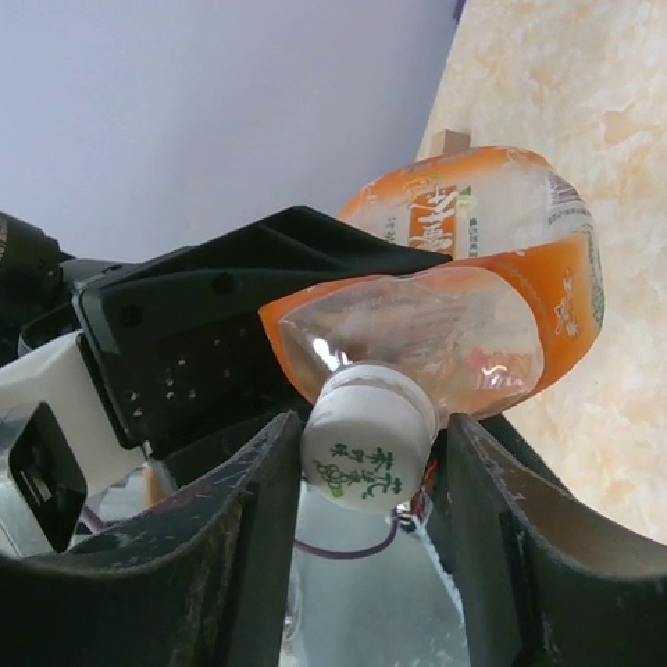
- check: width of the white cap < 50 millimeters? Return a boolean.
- True
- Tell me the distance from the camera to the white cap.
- ~134 millimeters
